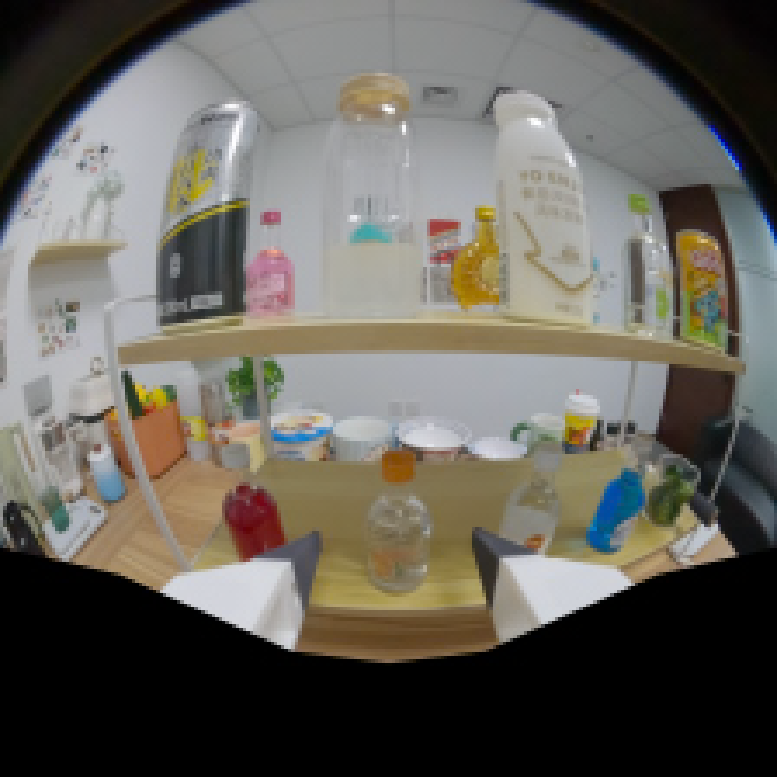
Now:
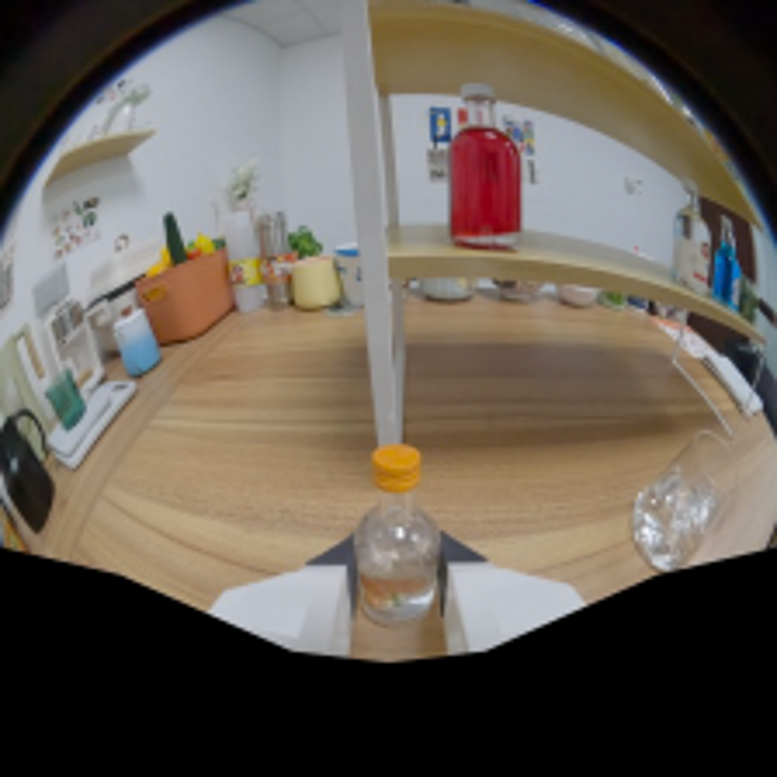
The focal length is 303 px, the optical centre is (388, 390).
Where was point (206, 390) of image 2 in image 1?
[154, 542]
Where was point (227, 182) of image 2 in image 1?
hidden
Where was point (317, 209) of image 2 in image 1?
hidden
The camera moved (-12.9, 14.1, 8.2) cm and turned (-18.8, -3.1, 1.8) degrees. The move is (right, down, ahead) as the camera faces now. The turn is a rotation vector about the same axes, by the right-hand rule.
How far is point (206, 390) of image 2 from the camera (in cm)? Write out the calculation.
Match in image 1: (154, 542)
Lens distortion: too large to triangulate
Estimated depth ≈ 34.2 cm
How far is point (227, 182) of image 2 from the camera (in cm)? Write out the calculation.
Match in image 1: hidden, so can't triangulate
Estimated depth ≈ 96.2 cm
